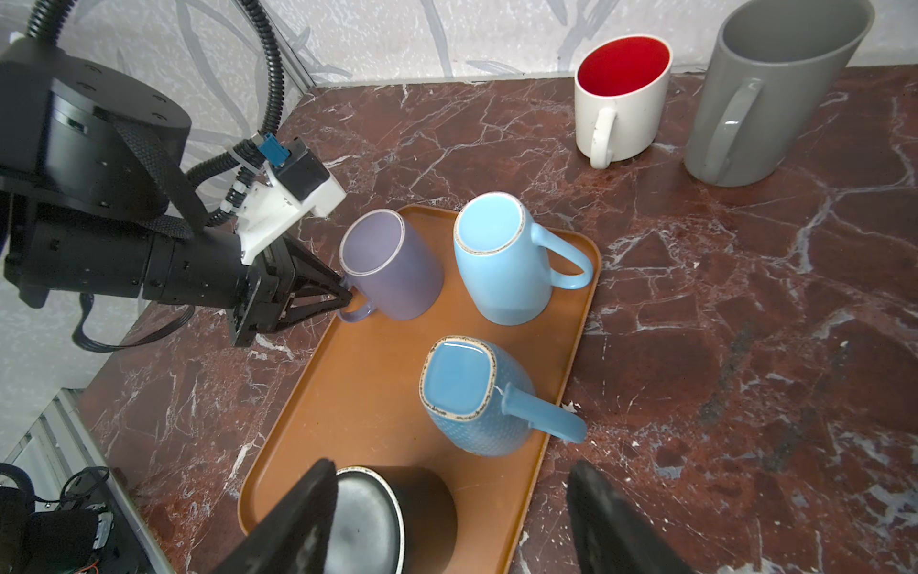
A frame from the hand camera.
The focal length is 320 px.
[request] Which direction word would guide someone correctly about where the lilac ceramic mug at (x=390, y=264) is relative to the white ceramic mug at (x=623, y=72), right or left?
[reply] left
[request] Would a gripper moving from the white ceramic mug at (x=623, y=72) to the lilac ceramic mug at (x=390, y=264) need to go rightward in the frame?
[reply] no
